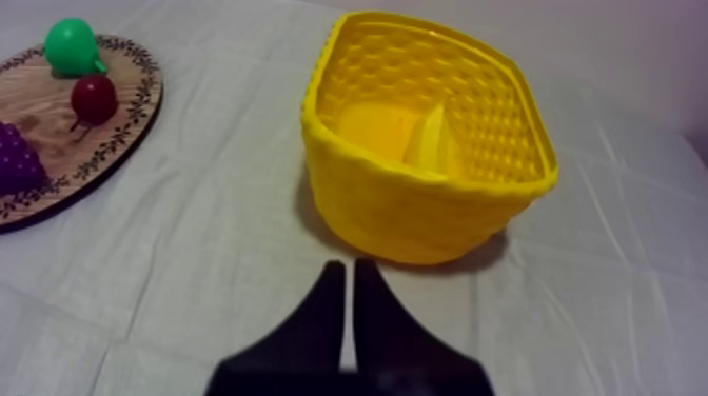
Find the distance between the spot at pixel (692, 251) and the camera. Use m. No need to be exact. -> Somewhere near 0.41 m.
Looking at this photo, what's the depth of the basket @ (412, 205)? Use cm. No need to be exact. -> Somewhere near 24 cm.
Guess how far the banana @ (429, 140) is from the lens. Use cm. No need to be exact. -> Around 40 cm.
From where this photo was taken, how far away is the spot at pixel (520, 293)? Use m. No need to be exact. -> About 0.32 m from the camera.
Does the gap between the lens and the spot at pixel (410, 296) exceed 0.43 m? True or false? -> false
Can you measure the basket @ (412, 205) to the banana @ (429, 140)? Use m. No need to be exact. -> Close to 0.18 m.
